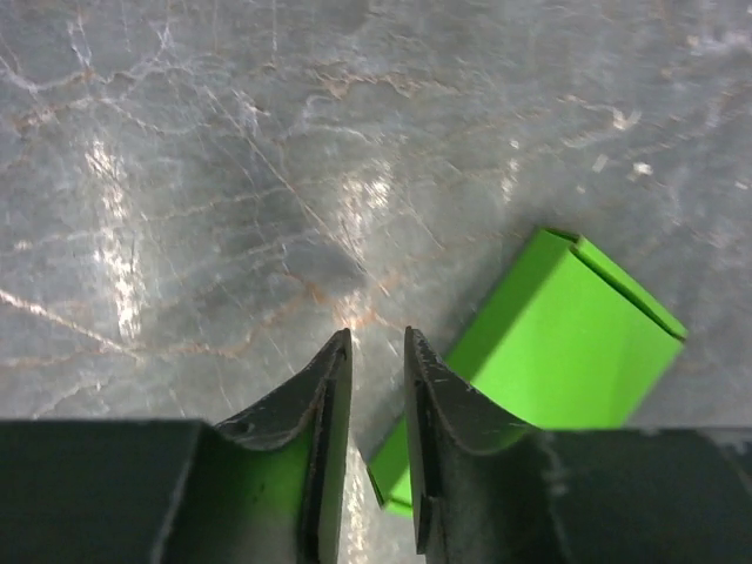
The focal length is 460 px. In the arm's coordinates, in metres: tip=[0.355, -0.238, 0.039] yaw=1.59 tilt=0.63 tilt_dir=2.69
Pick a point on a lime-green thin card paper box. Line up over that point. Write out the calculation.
Lime-green thin card paper box: at (568, 343)
Going straight down, the gripper lands at: (353, 312)
Offset right in the image ≈ 0.080 m
Offset up in the image ≈ -0.014 m
Image right, in the arm's axes = (cos(yaw), sin(yaw)) = (cos(1.59), sin(1.59)) = (-0.019, 1.000)
Image up, in the arm's axes = (-sin(yaw), cos(yaw)) = (-1.000, -0.019)
Move = offset right · image right + offset up · image up = 0.080 · (-0.019, 1.000) + (-0.014) · (-1.000, -0.019) = (0.012, 0.080) m
New position = tip + move = (0.355, -0.238) + (0.012, 0.080) = (0.367, -0.158) m
Distance to move = √(0.012² + 0.080²) = 0.081 m
Already lined up (within 0.02 m)? 0.081 ≥ 0.02, so no
